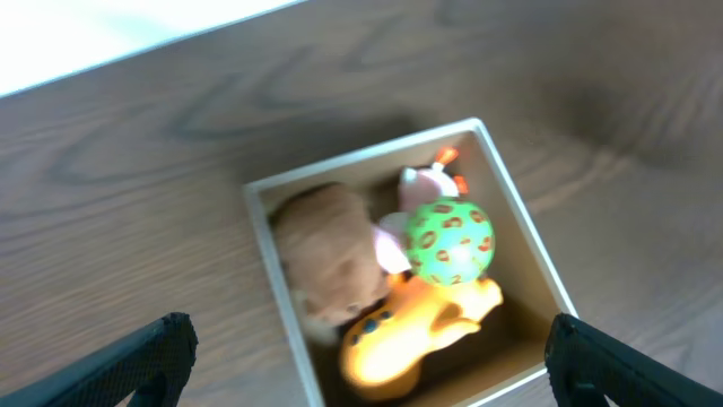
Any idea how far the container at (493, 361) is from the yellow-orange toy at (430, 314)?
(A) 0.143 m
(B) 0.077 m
B
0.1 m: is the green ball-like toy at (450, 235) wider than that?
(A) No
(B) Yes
A
